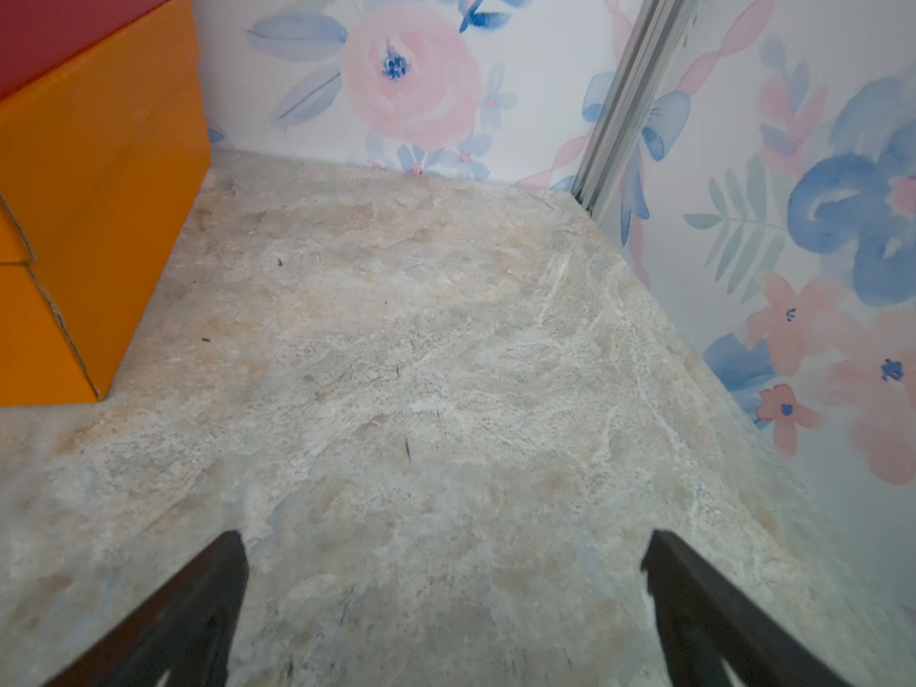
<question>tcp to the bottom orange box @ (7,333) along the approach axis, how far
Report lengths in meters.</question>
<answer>Around 0.08m</answer>
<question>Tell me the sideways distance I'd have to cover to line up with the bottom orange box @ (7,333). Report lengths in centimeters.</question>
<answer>Left 18cm</answer>
